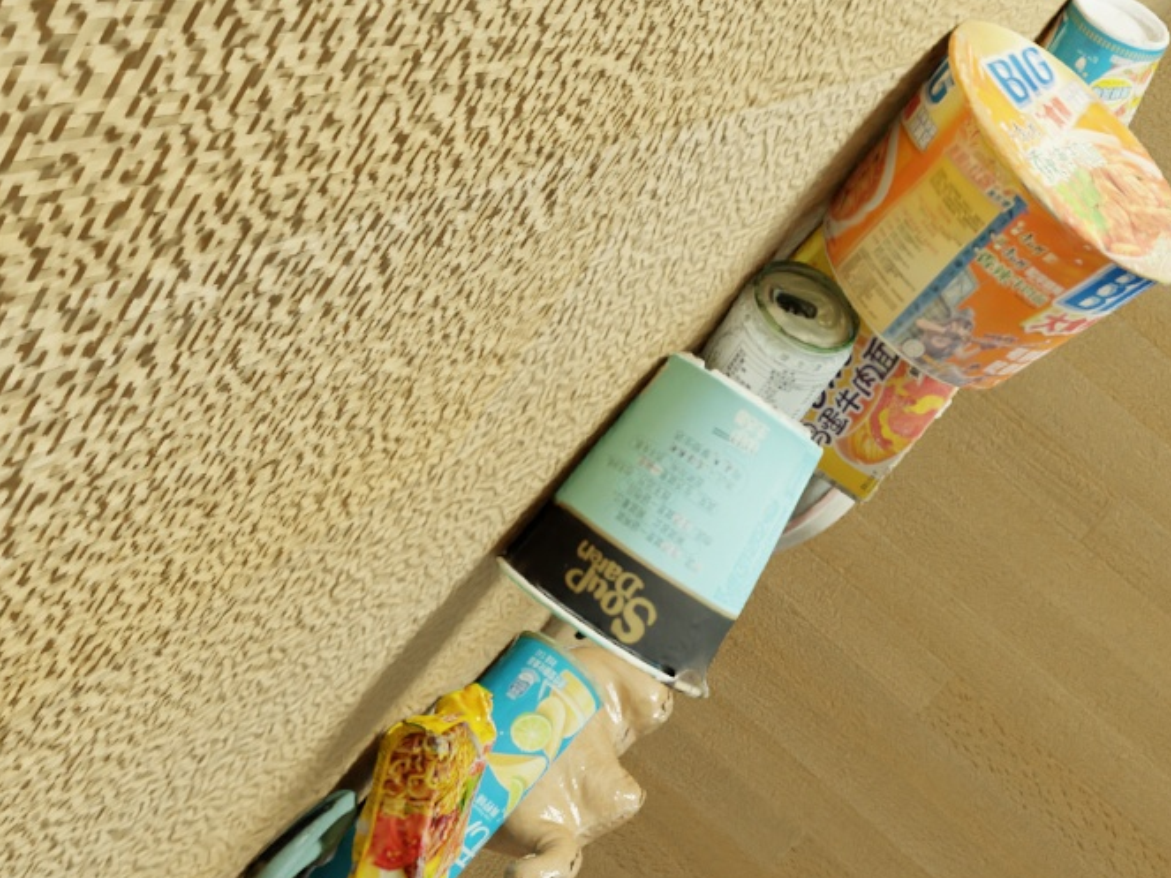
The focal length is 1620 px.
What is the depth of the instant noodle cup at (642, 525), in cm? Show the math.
Endpoints: (744, 390), (589, 638)
Actual span ≈ 12.6 cm
Span in the image = √((744 − 589)² + (638 − 390)²) = 292 px
Distance from the camera = focal length × actual span ÷ span in the image = 1620 × 12.6 ÷ 292 = 69.9 cm
